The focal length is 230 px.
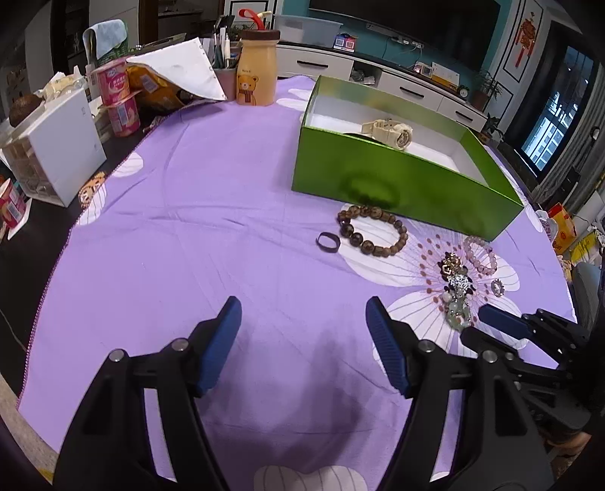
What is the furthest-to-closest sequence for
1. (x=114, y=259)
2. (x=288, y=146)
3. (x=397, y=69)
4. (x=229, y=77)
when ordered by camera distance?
(x=397, y=69), (x=229, y=77), (x=288, y=146), (x=114, y=259)

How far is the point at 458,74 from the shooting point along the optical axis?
4.645 feet

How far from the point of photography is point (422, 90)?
1.440 meters

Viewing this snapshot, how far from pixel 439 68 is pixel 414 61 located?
10.30 inches

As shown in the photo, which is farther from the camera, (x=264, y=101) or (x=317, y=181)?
(x=264, y=101)

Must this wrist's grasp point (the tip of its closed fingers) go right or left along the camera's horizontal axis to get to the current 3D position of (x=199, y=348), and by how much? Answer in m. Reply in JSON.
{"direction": "left", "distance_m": 0.038}

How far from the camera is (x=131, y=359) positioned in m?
0.062

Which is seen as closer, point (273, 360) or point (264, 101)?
point (273, 360)

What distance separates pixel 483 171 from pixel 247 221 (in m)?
0.342

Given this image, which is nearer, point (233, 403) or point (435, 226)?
point (233, 403)

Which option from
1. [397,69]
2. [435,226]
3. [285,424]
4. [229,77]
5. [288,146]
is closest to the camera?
[285,424]

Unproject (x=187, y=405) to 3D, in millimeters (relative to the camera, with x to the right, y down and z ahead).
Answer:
(-32, 46, 46)

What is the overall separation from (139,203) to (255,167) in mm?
131

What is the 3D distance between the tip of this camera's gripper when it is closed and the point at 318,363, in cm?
5.1

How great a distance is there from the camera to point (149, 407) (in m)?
0.097

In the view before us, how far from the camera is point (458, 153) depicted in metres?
0.330

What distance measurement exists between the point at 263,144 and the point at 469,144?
337mm

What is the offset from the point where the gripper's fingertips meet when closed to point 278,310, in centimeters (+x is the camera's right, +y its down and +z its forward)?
(-1.7, 1.5, 2.7)

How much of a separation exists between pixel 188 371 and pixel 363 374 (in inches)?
4.76

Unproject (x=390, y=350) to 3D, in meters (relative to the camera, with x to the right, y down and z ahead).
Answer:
(0.035, 0.044, 0.080)

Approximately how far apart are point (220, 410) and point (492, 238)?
13.64 inches

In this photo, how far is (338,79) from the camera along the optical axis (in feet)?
0.950

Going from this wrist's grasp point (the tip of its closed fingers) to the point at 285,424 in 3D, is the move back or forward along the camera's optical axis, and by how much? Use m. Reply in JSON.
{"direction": "back", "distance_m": 0.019}

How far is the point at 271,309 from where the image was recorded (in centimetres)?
15.7

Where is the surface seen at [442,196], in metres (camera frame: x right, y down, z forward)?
(0.140, -0.043, 0.200)

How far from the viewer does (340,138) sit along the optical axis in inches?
6.81

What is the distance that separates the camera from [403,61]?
58.30 inches
